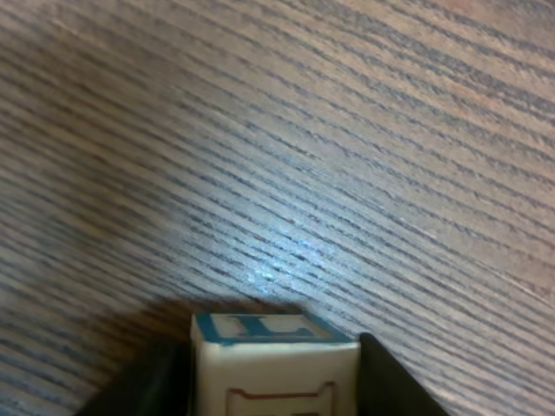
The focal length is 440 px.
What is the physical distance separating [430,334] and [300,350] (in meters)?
0.057

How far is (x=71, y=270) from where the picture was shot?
101mm

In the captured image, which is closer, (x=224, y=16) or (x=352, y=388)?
(x=352, y=388)

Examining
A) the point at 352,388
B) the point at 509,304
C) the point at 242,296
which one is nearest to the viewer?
the point at 352,388

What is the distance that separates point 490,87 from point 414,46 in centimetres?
2.7

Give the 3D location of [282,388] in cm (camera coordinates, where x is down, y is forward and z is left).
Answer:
(3.4, 8.3, -0.1)

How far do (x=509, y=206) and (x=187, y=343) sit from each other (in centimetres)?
10.1

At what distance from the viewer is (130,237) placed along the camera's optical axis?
0.343 ft

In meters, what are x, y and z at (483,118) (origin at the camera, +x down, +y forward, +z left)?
(-0.027, 0.134, -0.061)

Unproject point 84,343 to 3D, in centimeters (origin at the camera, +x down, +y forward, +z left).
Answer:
(3.2, 10.1, 4.5)

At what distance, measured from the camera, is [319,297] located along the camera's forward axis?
11.7 centimetres

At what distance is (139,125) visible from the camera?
0.107 metres

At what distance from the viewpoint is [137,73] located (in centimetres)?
10.7

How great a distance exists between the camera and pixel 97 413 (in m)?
0.060

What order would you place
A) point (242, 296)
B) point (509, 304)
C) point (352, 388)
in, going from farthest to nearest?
1. point (509, 304)
2. point (242, 296)
3. point (352, 388)

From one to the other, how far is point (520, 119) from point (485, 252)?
0.043 meters

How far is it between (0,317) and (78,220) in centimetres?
2.7

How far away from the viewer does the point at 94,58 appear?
0.104m

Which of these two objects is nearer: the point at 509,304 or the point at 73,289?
the point at 73,289

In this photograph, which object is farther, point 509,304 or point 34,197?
point 509,304

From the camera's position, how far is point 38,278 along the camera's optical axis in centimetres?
9.9

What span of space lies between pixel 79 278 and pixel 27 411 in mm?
32

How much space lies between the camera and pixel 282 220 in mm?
115
